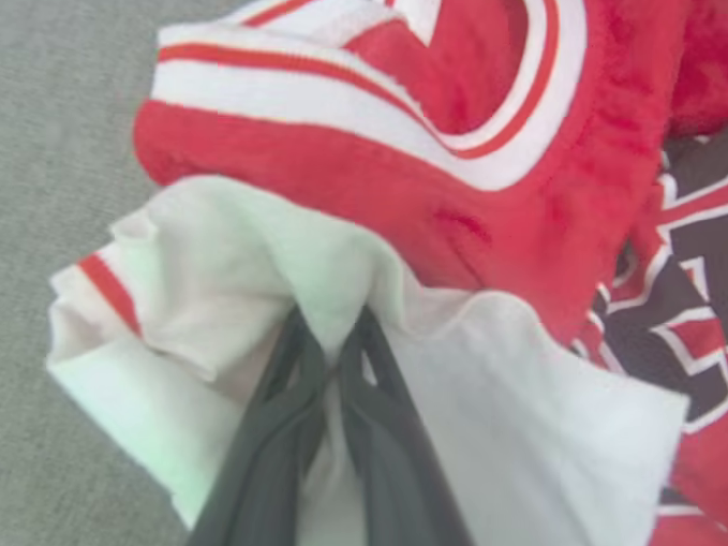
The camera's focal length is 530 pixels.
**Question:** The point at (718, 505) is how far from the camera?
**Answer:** That's 12.8 cm.

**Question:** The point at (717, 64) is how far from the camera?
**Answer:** That's 14.3 cm.

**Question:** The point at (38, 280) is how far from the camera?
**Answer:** That's 16.4 cm.

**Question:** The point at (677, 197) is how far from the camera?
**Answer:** That's 12.9 cm.

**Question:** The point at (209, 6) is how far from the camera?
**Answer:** That's 18.1 cm.

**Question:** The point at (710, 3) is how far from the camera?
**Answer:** That's 14.1 cm.

